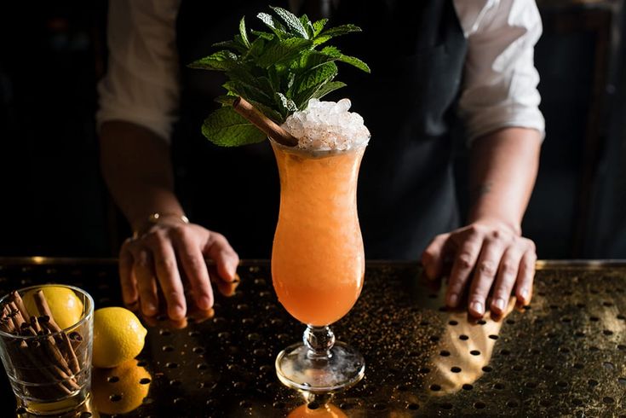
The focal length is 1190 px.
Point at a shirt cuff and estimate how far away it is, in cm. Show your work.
Position in the image: (504, 120)
Endpoints: (466, 124), (542, 116)
Apparent size = √((542 - 466)² + (124 - 116)²) = 76 px
Physical size ≈ 9.2 cm
Depth = focal length · physical size / apparent size = 1190 · 9.2 / 76 = 144.1 cm
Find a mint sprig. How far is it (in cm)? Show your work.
Position in the image: (274, 72)
Endpoints: (203, 125), (353, 25)
Apparent size = √((353 - 203)² + (125 - 25)²) = 180 px
Physical size ≈ 14.8 cm
Depth = focal length · physical size / apparent size = 1190 · 14.8 / 180 = 97.8 cm
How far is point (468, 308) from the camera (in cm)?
116.0
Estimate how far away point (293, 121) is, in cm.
97.2
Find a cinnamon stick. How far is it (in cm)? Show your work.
Position in the image: (52, 356)
Endpoints: (23, 323), (72, 390)
Apparent size = √((72 - 23)² + (390 - 323)²) = 83 px
Physical size ≈ 6.9 cm
Depth = focal length · physical size / apparent size = 1190 · 6.9 / 83 = 98.9 cm
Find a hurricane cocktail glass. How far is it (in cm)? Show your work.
Position in the image: (318, 264)
Endpoints: (318, 151), (319, 391)
Apparent size = √((319 - 318)² + (391 - 151)²) = 240 px
Physical size ≈ 20.9 cm
Depth = focal length · physical size / apparent size = 1190 · 20.9 / 240 = 103.6 cm
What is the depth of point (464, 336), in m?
1.12
